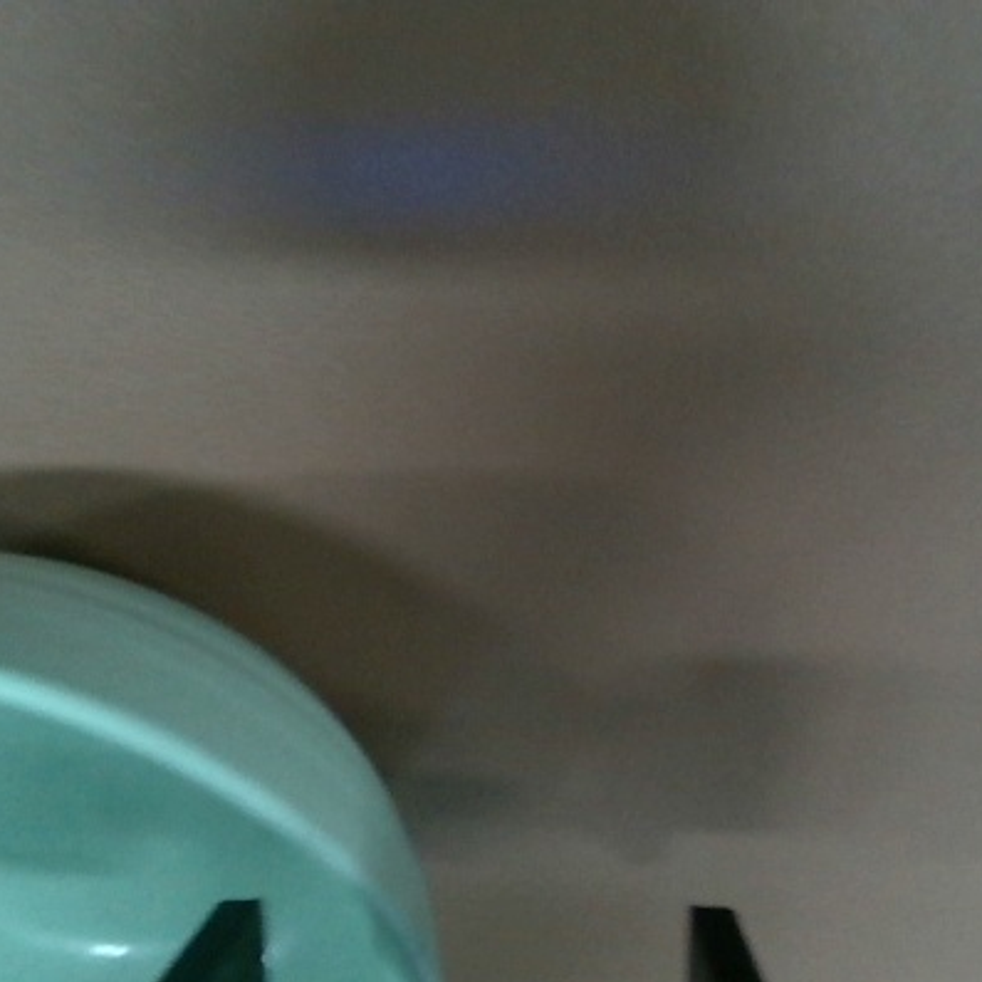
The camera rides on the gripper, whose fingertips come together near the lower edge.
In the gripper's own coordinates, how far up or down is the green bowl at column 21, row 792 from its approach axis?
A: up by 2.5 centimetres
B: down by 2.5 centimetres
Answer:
A: up by 2.5 centimetres
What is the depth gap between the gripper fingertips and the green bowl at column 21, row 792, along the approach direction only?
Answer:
0.8 centimetres
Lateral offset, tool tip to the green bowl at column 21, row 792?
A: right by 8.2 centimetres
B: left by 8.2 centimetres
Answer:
B: left by 8.2 centimetres
